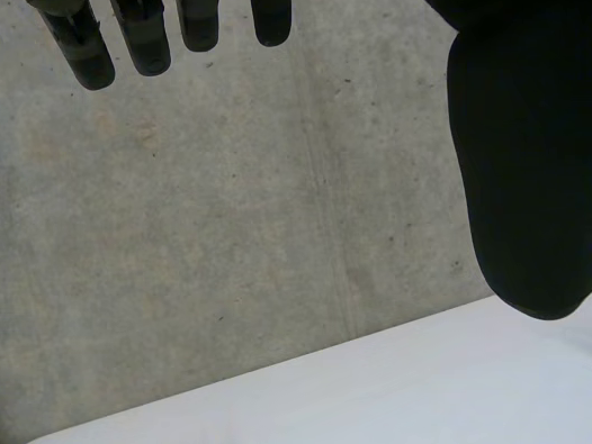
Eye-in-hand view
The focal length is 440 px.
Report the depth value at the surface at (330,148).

71.3 cm

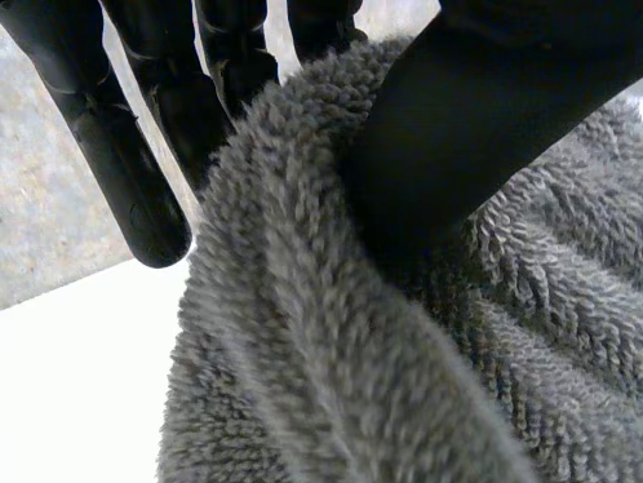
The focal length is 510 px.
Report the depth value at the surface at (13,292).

58.1 cm

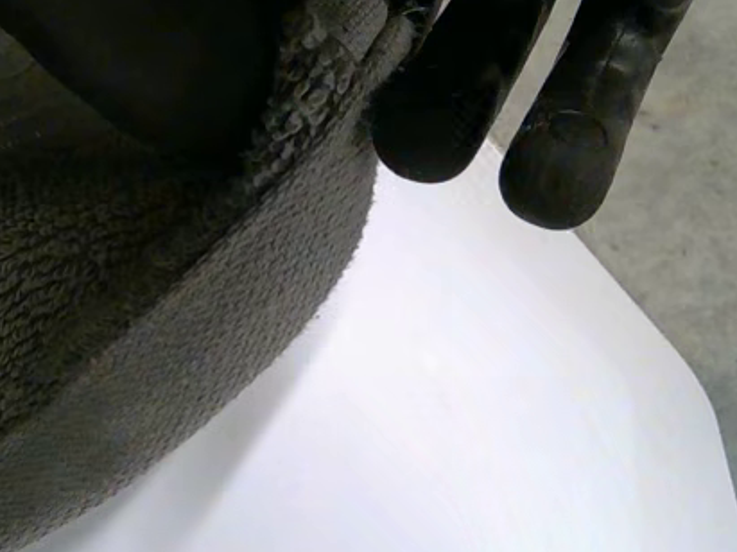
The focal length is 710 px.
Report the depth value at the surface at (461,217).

43.7 cm

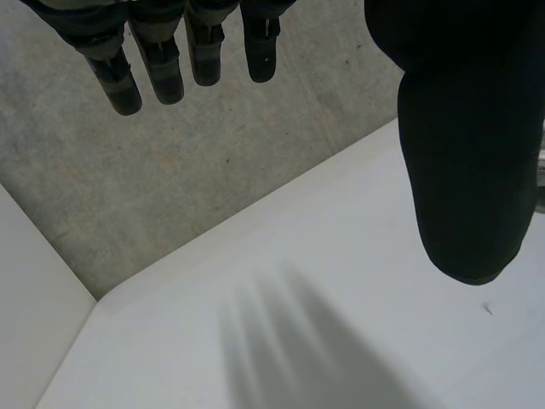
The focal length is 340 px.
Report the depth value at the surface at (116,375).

34.1 cm

